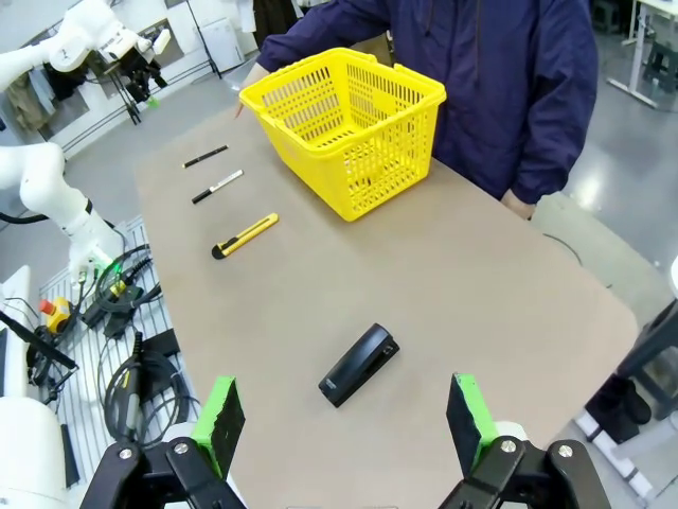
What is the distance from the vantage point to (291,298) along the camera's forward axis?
1.997 ft

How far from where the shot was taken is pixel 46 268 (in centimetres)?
243.4

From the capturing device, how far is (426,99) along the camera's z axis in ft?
1.80

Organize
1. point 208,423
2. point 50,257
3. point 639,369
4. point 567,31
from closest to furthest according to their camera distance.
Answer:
point 208,423 < point 567,31 < point 639,369 < point 50,257

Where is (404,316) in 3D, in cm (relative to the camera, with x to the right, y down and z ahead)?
(9.4, 7.8, 54.6)

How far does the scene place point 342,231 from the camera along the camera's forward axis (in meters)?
0.67

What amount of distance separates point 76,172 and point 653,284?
4660mm

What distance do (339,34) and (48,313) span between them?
3.438 feet

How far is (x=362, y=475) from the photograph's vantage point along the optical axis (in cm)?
42.0

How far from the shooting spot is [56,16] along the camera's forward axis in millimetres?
2419

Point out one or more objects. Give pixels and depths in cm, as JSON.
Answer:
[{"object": "yellow-and-black utility knife", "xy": [245, 237], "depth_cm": 70.9}, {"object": "black stapler", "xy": [359, 364], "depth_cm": 46.8}, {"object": "yellow basket", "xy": [350, 121], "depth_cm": 85.9}]

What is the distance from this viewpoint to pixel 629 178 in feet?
5.75

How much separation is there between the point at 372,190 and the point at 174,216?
47.1cm

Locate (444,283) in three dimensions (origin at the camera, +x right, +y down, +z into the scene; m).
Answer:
(0.158, 0.032, 0.565)

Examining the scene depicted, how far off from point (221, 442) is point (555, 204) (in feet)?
6.69

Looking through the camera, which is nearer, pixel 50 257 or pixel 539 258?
pixel 539 258

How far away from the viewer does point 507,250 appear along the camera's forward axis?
22.56 inches

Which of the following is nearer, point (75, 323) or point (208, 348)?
point (208, 348)
